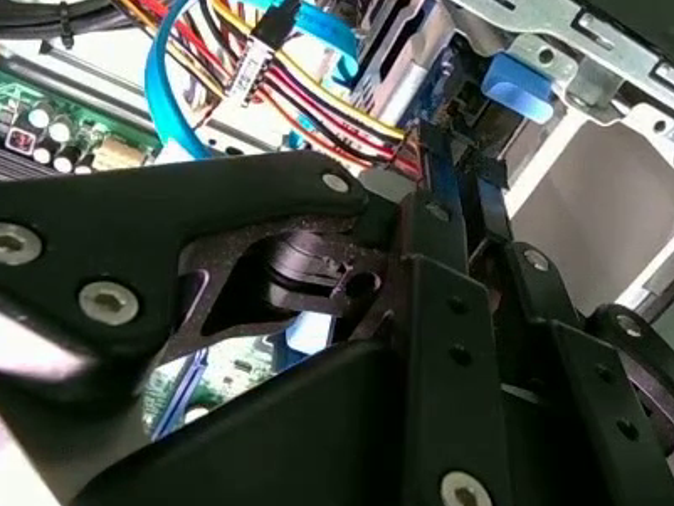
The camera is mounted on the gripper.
* **point (x=582, y=66) camera depth:** 15.1 centimetres
* **further back: point (x=489, y=61) or point (x=592, y=347):** point (x=489, y=61)
* **point (x=337, y=41) depth value:** 19.5 centimetres
* **point (x=194, y=286) range from camera:** 9.4 centimetres
* **estimated depth of point (x=604, y=93):** 15.5 centimetres
* **depth of point (x=491, y=283):** 12.6 centimetres
